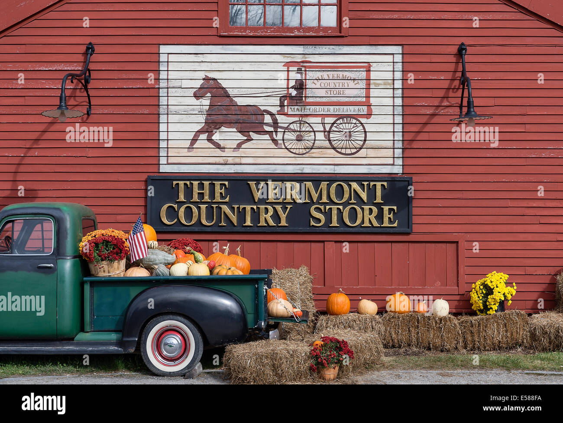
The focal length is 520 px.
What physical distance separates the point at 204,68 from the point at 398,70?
11.1ft

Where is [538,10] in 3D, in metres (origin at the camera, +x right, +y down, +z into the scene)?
(4.40, -3.45, 8.91)

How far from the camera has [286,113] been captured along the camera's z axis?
903 centimetres

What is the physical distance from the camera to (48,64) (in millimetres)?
9047

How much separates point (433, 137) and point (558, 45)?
2.69 metres

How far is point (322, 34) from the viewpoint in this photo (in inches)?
355

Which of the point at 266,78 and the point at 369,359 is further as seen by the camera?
the point at 266,78

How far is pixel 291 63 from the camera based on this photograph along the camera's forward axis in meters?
9.05

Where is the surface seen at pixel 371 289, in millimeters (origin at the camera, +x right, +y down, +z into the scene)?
(1528, 1325, 8828)

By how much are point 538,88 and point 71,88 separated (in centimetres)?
810

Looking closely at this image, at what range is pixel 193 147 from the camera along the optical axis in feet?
29.7

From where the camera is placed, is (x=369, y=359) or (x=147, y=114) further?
(x=147, y=114)

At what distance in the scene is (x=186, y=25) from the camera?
29.7 ft

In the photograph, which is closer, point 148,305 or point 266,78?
point 148,305

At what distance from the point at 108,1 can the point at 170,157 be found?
2.93 metres

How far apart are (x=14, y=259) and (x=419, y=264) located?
621 centimetres

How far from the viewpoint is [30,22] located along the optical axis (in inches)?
356

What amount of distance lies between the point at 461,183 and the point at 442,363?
10.4ft

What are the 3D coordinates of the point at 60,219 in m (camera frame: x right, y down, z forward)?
(-2.83, 0.11, 6.66)

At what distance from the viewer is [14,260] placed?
648 cm

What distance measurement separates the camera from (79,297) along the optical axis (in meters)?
6.62
